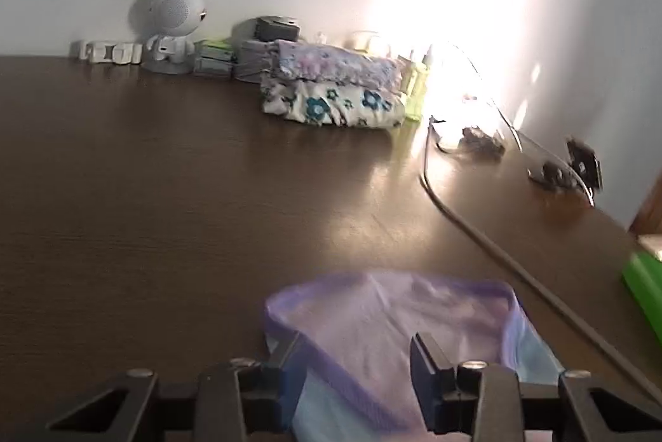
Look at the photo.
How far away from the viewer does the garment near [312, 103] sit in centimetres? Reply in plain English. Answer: The camera sees the garment near [312, 103] at a depth of 54.6 cm.
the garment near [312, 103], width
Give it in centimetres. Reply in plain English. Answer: To fit around the garment near [312, 103], the fingers should spread 5.0 cm.
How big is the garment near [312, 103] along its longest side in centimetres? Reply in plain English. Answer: The overall length of the garment near [312, 103] works out to 18.1 cm.
